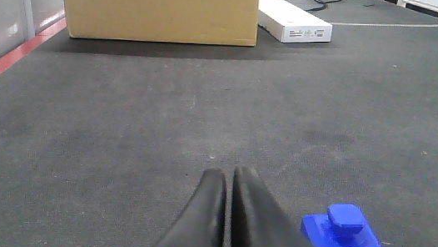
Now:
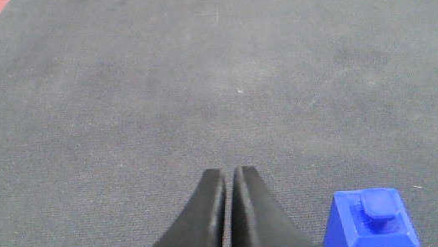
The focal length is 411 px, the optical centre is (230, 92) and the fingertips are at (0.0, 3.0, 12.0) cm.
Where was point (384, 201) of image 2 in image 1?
[350, 213]
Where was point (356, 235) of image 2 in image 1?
out of view
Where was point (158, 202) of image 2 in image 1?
out of view
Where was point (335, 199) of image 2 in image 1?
[304, 222]
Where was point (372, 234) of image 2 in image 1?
out of view
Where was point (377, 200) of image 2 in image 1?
[343, 212]
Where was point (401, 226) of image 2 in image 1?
[369, 241]
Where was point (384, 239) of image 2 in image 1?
out of view
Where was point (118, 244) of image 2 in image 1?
out of view
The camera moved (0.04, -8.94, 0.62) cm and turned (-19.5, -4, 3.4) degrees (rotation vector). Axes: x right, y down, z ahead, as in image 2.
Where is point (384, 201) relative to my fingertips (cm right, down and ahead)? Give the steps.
In image 1: (350, 213)
Lens distortion: small
Corrected for the turn = (350, 213) rotated by (19.5, 4, -3.4) degrees = (380, 63)
Disparity in y = 63 - 201 = -138 px
Pixels from centre = 63 - 92 = -29 px
Depth = (focal length * move down - pixels from centre * move ahead) / disparity = (411 * (-8.94) - (-29) * 0.62) / (-138) = (-3674.34 - (-17.98)) / (-138) = -3656.36 / (-138) = 26.5 cm
Right of the camera = (x - centre x) * depth / focal length = (384 - 230) * 26.5 / 411 = 9.9 cm
Down from the camera = (y - centre y) * depth / focal length = (201 - 92) * 26.5 / 411 = 7.0 cm
Offset = (right, down, depth) - fingertips = (9.9, 7.0, 26.5) - (0.0, 3.0, 12.0) = (9.9, 4.0, 14.5) cm
If I closed now, would that point be between the fingertips? no
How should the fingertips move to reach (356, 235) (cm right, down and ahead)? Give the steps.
In image 1: out of view, so can't triangulate
Depth ≈ 26.7 cm
Right of the camera = (x - centre x) * depth / focal length = (356 - 230) * 26.7 / 411 = 8.2 cm
Down from the camera = (y - centre y) * depth / focal length = (235 - 92) * 26.7 / 411 = 9.3 cm
Offset = (right, down, depth) - fingertips = (8.2, 9.3, 26.7) - (0.0, 3.0, 12.0) = (8.2, 6.3, 14.7) cm
If I closed now, would that point be between the fingertips? no
